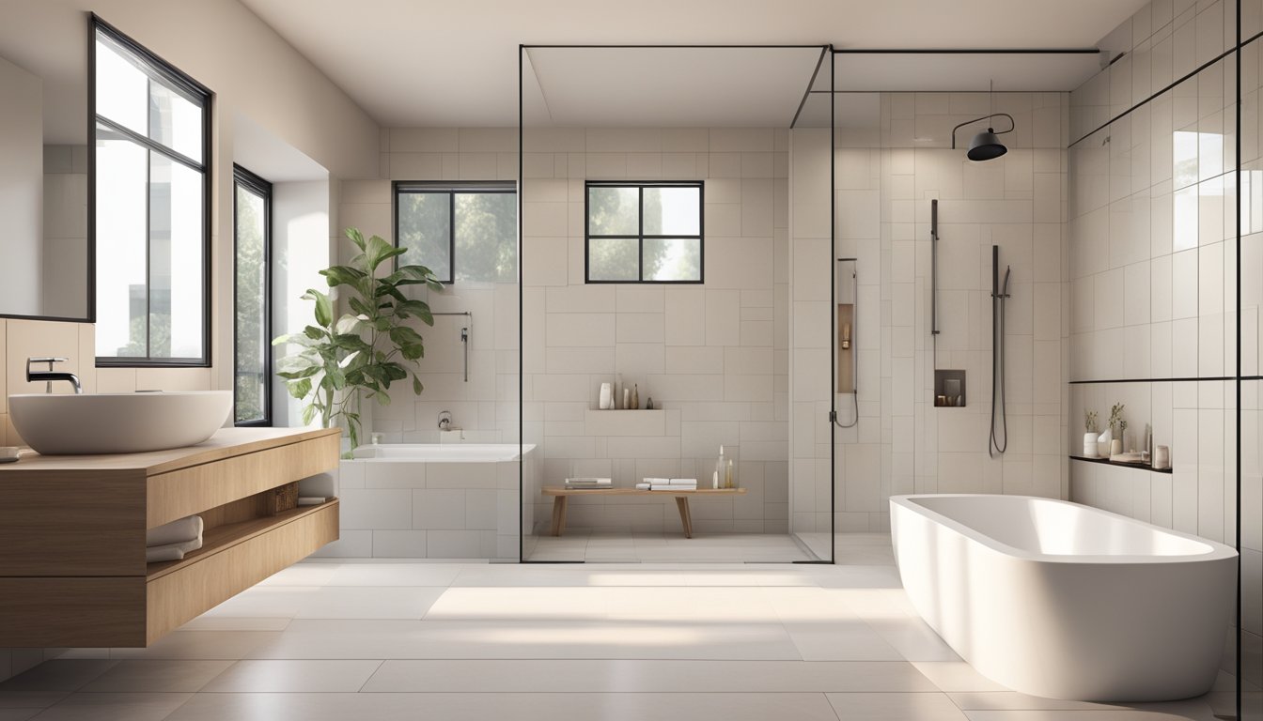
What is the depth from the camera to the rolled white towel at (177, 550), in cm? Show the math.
Edge pixels: (145, 555), (202, 544)
True size parallel to the image plane ≈ 18.7 cm
Apparent size = sqrt((202 - 145)^2 + (555 - 544)^2) = 58 px
Focal length ≈ 870 px
Distance = focal length * true size / apparent size = 870 * 18.7 / 58 = 280.5 cm
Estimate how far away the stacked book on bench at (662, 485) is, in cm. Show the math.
Edge pixels: (636, 483), (697, 485)
True size parallel to the image plane ≈ 39.0 cm
Apparent size = sqrt((697 - 636)^2 + (485 - 483)^2) = 61 px
Distance = focal length * true size / apparent size = 870 * 39.0 / 61 = 556.2 cm
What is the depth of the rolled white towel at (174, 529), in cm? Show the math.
Edge pixels: (146, 535), (203, 526)
True size parallel to the image plane ≈ 19.2 cm
Apparent size = sqrt((203 - 146)^2 + (535 - 526)^2) = 58 px
Distance = focal length * true size / apparent size = 870 * 19.2 / 58 = 288.0 cm
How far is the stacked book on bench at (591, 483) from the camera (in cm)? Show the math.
Edge pixels: (564, 483), (612, 483)
True size parallel to the image plane ≈ 30.7 cm
Apparent size = 612 - 564 = 48 px
Distance = focal length * true size / apparent size = 870 * 30.7 / 48 = 556.4 cm
